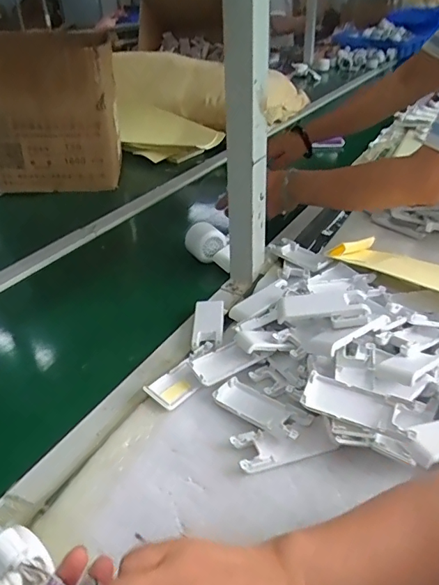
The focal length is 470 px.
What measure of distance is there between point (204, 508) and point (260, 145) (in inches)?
16.79

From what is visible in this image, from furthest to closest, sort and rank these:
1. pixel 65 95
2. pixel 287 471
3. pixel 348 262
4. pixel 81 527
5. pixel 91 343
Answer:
pixel 91 343 → pixel 65 95 → pixel 348 262 → pixel 287 471 → pixel 81 527

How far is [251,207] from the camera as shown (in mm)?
636

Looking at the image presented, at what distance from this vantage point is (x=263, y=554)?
0.28 m

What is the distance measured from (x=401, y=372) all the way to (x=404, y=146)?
3.643 feet

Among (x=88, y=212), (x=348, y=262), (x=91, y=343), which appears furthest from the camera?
(x=88, y=212)

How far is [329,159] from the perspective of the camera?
1338mm

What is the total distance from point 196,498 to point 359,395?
0.18m

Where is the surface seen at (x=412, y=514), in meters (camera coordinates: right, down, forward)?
(0.125, 0.143, 0.303)

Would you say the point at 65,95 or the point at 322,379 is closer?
the point at 322,379

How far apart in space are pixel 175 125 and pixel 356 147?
1.641 feet

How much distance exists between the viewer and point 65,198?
3.733ft

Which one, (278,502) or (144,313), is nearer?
(278,502)

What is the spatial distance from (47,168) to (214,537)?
0.87m

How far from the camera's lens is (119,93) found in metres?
1.33

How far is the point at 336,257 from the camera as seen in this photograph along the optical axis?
0.69 m

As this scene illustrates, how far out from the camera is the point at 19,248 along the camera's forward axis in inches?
43.77

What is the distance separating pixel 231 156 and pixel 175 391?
308mm

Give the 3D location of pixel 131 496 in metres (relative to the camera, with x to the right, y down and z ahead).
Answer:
(-0.079, 0.183, 0.421)

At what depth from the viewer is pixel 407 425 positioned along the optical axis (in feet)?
1.51

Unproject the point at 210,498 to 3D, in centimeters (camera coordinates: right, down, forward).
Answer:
(-0.8, 18.5, 42.2)

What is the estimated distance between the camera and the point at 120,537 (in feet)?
1.29

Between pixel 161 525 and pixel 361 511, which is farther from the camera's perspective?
pixel 161 525
